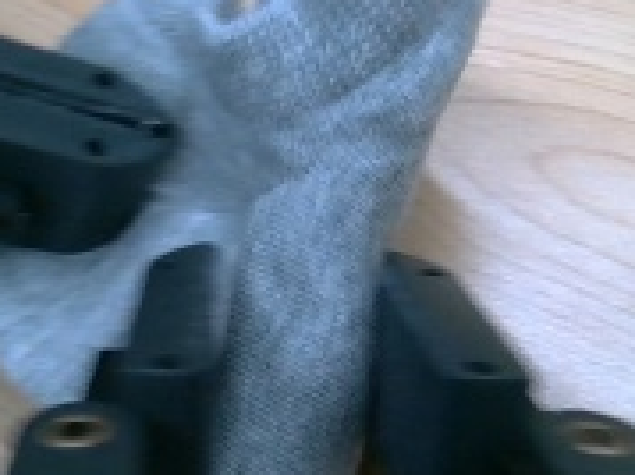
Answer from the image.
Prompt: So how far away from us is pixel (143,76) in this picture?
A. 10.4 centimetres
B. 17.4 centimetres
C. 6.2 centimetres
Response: A

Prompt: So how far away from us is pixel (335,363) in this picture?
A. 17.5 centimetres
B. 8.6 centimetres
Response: B

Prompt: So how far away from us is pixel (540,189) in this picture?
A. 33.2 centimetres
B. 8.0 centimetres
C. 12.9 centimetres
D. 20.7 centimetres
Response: C

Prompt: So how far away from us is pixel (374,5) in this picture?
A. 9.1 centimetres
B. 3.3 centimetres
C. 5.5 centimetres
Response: A

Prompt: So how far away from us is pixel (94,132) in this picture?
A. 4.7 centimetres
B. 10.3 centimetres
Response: B

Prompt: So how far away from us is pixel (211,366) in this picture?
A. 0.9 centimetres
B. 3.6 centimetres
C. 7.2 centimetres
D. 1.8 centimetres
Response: C

